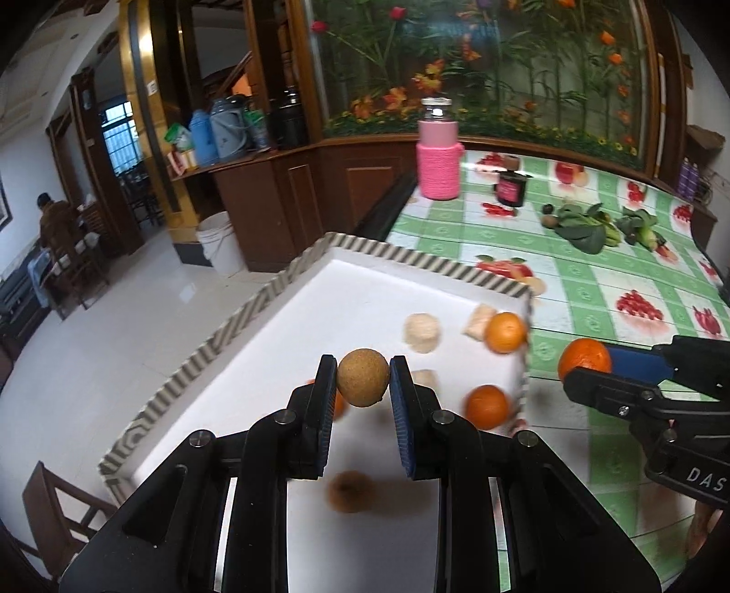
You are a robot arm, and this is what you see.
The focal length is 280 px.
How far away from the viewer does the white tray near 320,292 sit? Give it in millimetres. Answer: That's 287 millimetres.
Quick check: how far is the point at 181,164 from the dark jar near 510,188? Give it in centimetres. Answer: The distance is about 183.0 centimetres.
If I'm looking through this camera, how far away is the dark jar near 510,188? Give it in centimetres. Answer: Close to 42.3 centimetres.
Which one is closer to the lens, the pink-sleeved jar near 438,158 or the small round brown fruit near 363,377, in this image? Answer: It's the small round brown fruit.
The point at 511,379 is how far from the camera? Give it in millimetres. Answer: About 193 millimetres.
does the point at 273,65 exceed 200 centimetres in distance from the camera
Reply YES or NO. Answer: NO.
